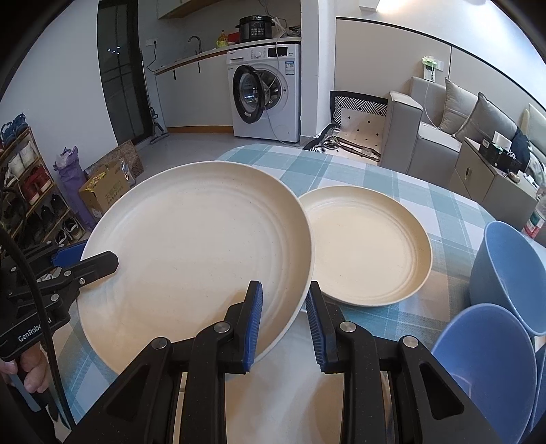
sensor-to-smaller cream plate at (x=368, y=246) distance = 9.9 inches.
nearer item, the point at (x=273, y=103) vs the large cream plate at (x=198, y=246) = The large cream plate at (x=198, y=246).
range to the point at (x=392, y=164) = 44.9 inches.
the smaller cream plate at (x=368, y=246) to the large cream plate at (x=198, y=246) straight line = 7.9 inches.
